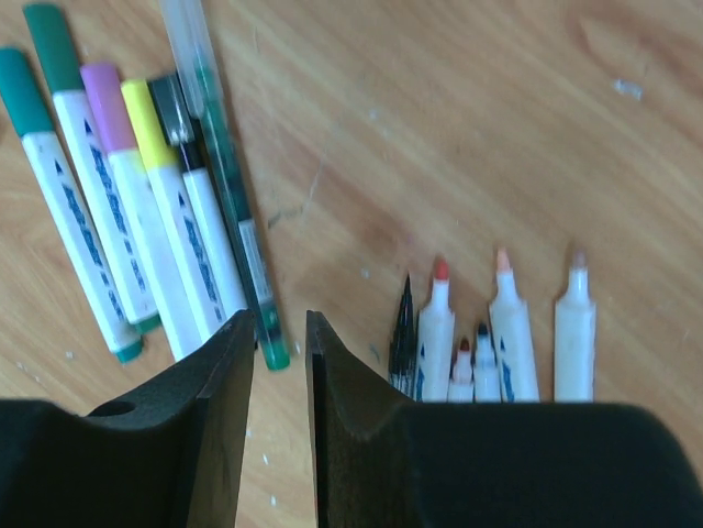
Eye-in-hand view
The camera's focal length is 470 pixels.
Horizontal alignment with the white pen at [145, 308] requires moving which way, left or right?
left
Question for the scene: gripper goes 5 cm ahead in its facing direction — is the white pen at [145, 308] still beyond it?
no
How far does the TCP still need to travel forward to reach the level of the white marker at [9, 66]? No need to be exact.
8 cm
Is the small yellow pen cap on the left or right of the gripper as seen in the photo?
left
